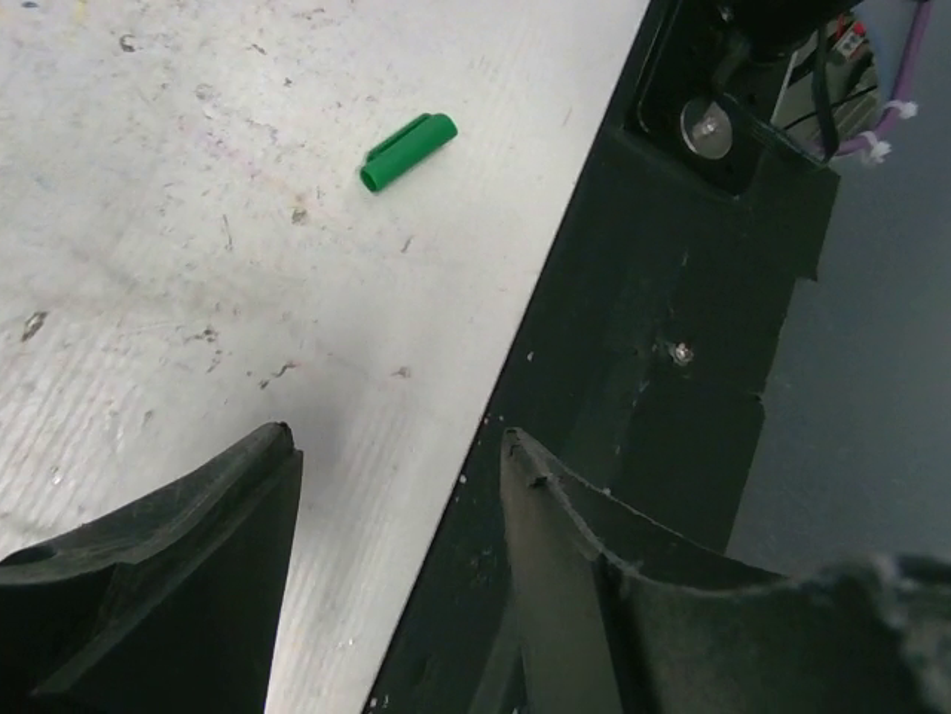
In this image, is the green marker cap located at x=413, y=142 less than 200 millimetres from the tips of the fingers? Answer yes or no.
Yes.
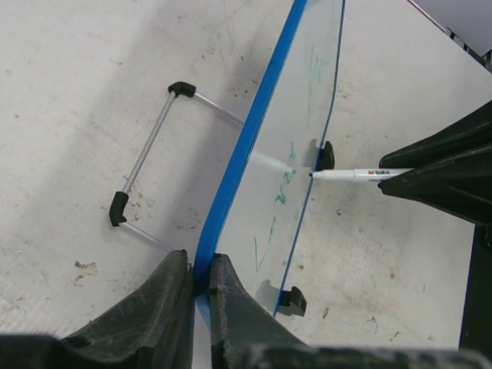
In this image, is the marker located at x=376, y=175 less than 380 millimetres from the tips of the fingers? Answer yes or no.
Yes.
